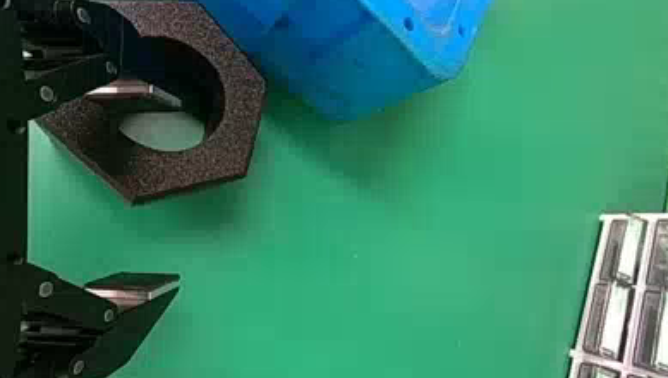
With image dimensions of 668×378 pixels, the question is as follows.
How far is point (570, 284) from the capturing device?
1.284ft

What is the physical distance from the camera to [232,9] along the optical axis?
19.3 centimetres

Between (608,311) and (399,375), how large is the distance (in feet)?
0.797

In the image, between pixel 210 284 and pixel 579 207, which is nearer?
pixel 210 284

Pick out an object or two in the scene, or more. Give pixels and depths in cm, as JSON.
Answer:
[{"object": "nut", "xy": [239, 112], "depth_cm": 17.6}]

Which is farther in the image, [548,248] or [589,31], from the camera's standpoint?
[589,31]

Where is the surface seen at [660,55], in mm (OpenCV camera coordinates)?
(491, -201, 548)

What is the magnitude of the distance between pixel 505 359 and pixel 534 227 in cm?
13.0

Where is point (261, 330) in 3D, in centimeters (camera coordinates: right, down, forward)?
(-4.3, 8.5, 22.3)

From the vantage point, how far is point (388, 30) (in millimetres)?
158

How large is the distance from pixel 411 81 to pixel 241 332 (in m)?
0.168

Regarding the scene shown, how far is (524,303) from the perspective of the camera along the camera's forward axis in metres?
0.351

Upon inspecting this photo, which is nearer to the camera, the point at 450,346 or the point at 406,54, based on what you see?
the point at 406,54

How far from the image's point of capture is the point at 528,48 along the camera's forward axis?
0.383m

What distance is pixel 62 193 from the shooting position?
0.588ft

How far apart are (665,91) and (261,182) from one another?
2.117 feet

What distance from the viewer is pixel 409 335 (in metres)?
0.280

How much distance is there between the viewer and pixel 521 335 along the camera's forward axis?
1.133 feet
